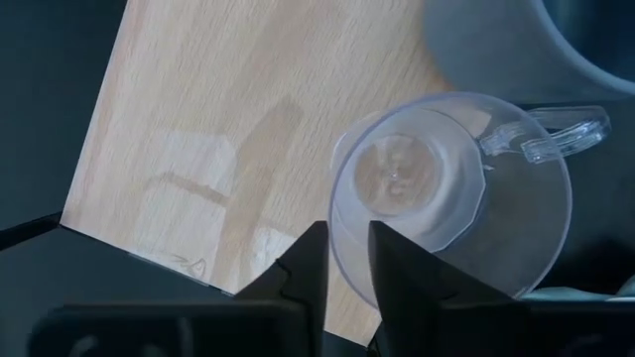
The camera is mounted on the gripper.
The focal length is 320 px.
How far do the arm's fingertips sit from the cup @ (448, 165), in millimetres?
About 67 mm.
